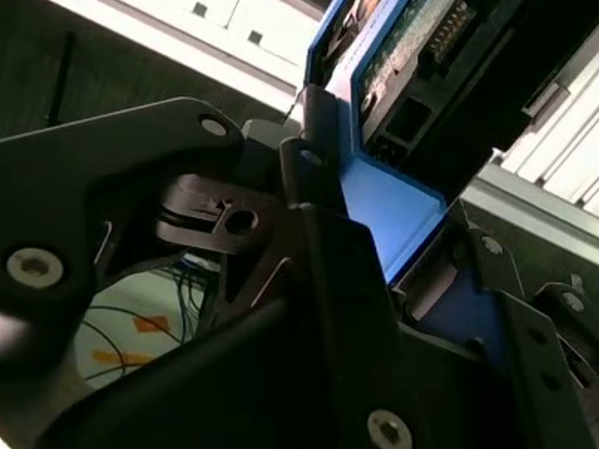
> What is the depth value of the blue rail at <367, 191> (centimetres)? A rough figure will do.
13 cm
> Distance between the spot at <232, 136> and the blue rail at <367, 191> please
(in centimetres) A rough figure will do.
4 cm
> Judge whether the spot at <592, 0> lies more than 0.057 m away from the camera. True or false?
true
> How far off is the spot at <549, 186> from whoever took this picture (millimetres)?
441 mm
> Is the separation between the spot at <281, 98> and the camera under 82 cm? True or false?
true
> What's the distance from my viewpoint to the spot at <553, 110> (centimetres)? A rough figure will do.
38 cm
